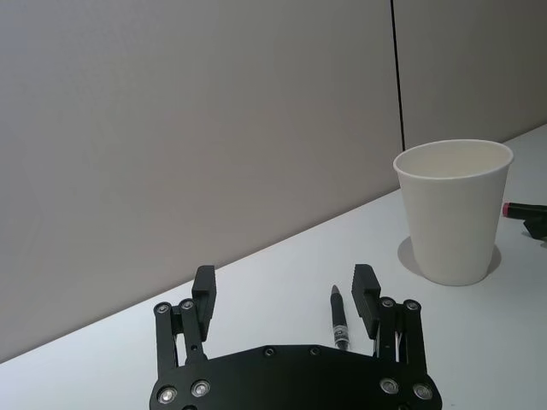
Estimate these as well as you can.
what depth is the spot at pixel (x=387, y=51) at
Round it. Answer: Approximately 0.42 metres
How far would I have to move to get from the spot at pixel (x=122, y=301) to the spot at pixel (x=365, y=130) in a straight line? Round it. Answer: Approximately 0.37 metres
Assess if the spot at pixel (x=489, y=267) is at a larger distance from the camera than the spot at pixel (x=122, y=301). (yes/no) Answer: No
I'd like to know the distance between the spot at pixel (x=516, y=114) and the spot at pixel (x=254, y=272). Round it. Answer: Approximately 0.51 metres
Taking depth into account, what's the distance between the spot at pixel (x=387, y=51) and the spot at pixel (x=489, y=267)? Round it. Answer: Approximately 0.28 metres
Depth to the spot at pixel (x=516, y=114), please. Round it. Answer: Approximately 0.55 metres
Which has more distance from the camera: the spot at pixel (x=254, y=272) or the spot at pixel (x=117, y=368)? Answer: The spot at pixel (x=254, y=272)
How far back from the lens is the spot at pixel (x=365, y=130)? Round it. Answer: Approximately 0.45 metres
